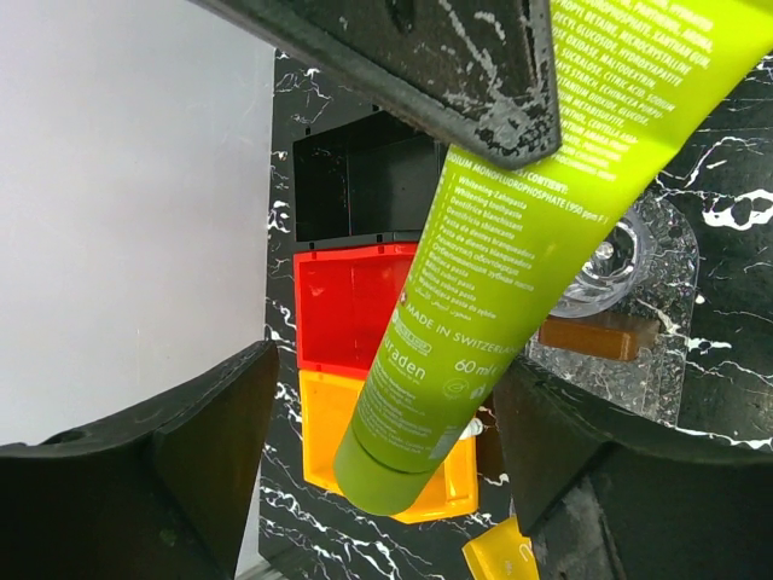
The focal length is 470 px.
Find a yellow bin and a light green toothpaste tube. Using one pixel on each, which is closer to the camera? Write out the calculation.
Yellow bin: at (329, 395), depth ≈ 51.3 cm
Light green toothpaste tube: at (645, 67), depth ≈ 7.7 cm
Compare the depths: 7.7 < 51.3
Closer: light green toothpaste tube
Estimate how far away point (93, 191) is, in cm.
48.2
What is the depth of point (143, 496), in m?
0.070
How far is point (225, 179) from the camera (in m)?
0.589
